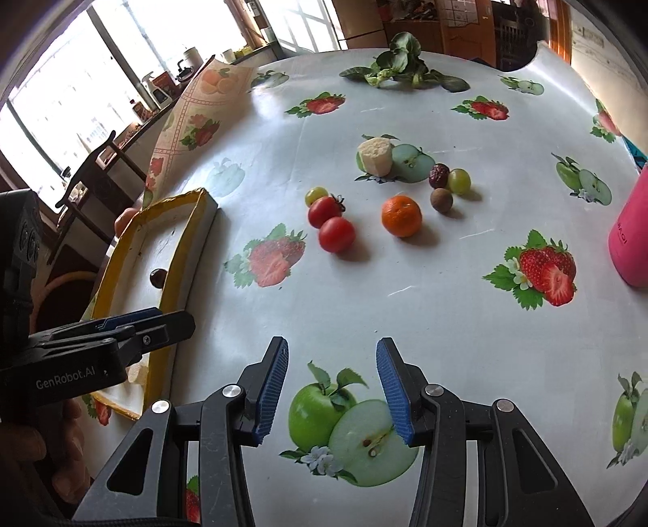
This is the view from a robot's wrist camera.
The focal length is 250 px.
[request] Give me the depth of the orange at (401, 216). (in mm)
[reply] Estimated at 188 mm.
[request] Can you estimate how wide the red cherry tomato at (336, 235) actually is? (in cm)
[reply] Probably around 3.2 cm.
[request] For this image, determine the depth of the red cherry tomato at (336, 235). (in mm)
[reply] Looks like 204 mm.
